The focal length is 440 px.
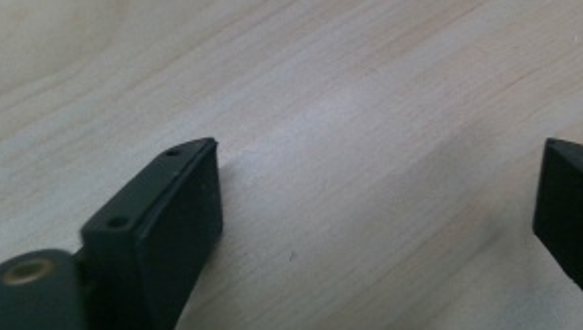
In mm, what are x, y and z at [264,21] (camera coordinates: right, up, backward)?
(-7, 39, -119)

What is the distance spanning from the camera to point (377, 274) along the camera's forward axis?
0.103 meters

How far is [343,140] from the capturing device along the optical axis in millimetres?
111

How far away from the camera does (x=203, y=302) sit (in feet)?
0.330

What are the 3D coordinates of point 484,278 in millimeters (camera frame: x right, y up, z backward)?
(47, -27, -104)

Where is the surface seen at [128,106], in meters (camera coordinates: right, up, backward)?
(-0.040, 0.015, -0.111)

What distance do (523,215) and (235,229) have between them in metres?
0.072

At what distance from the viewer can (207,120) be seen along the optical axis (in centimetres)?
11.1

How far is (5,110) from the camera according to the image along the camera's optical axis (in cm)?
11.0

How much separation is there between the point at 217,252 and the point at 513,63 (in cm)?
9.5

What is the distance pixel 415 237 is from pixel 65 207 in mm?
81

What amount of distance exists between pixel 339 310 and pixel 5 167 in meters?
0.083

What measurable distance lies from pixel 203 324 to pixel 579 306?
89 millimetres

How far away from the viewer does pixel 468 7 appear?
124 mm

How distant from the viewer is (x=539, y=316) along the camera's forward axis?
10.2 centimetres

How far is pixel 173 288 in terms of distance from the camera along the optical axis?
72mm

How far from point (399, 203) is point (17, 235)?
0.285 feet

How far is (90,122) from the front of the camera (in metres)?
0.110
